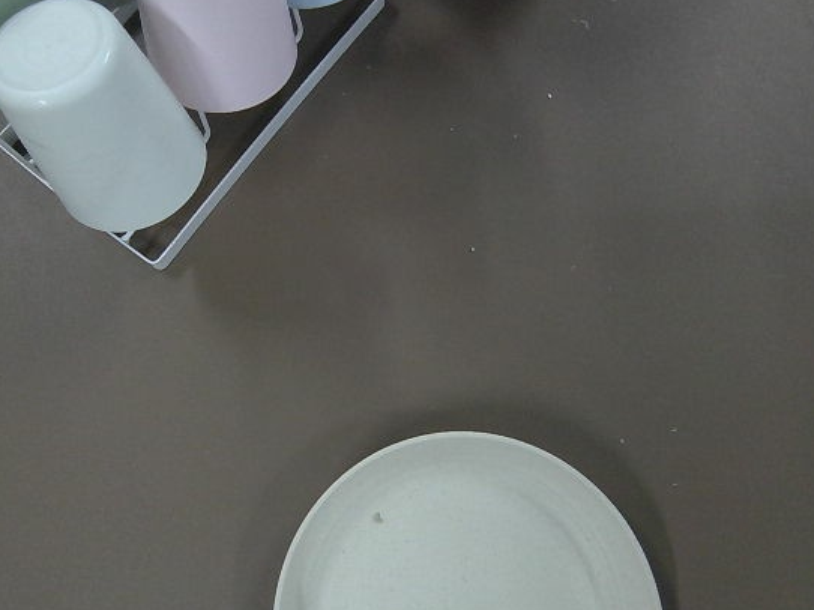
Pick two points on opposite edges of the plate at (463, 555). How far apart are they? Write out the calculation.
Actual size ≈ 18.7 cm
Opposite edges: (287, 554), (643, 554)
Size in the image = 643 - 287 = 356 px
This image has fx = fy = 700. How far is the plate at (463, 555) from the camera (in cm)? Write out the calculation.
Distance from the camera = focal length * actual size / size in the image = 700 * 18.7 / 356 = 36.8 cm
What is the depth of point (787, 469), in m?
0.39
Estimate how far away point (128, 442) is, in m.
0.41
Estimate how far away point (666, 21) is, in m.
0.45
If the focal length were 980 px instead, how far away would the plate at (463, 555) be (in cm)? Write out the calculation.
Distance from the camera = focal length * actual size / size in the image = 980 * 18.7 / 356 = 51.5 cm
